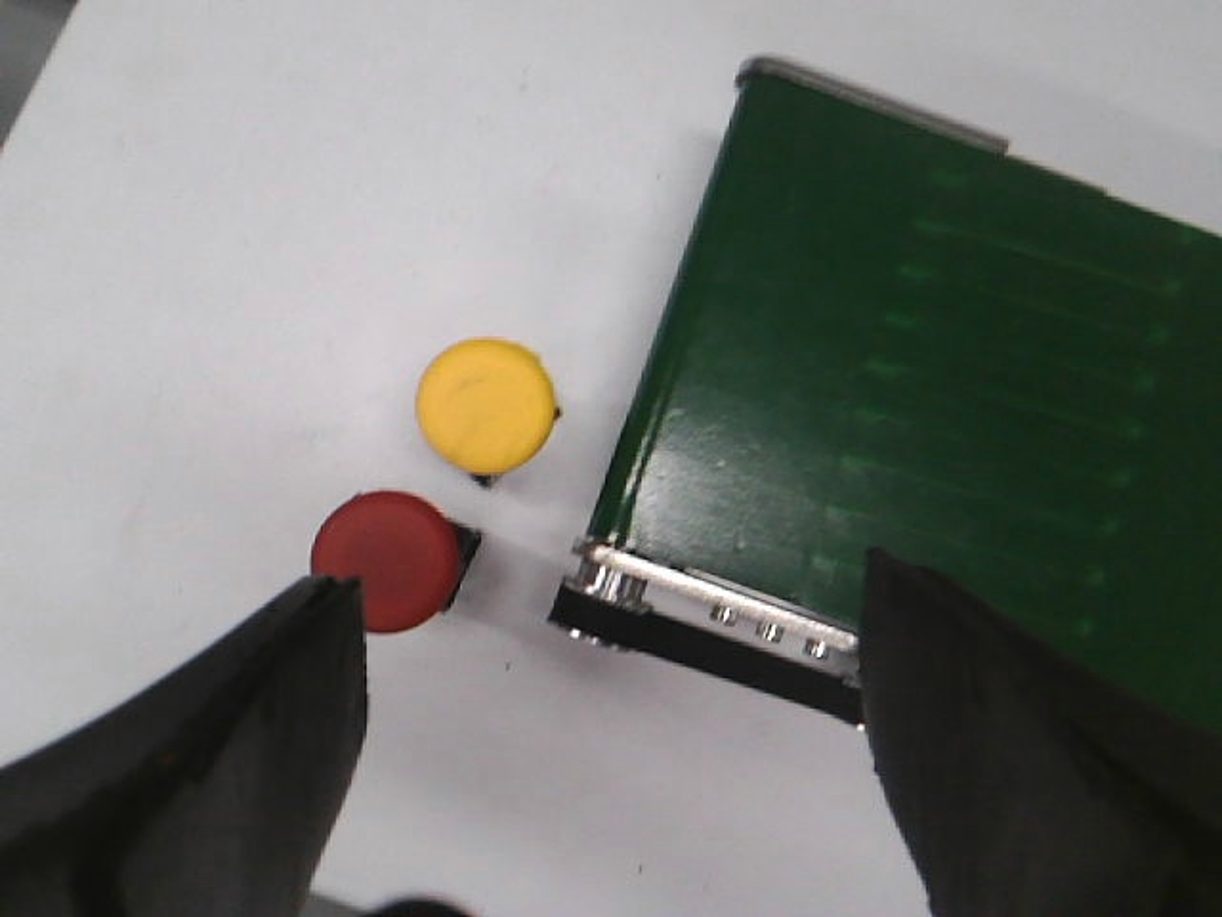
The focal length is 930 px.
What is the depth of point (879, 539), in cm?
26.6
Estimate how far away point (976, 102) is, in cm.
35.8
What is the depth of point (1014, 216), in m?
0.279
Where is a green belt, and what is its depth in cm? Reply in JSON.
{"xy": [917, 402], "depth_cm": 27.1}
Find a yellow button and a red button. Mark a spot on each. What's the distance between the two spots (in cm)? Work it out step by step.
Yellow button: pixel (487, 405), depth: about 25.7 cm
Red button: pixel (384, 558), depth: about 25.1 cm
Difference in the image plane: about 4.9 cm
Depth difference = 25.7 - 25.1 = 0.6 cm
Distance = sqrt(difference in the image plane^2 + depth difference^2) = sqrt(4.9^2 + 0.6^2) = 4.9 cm
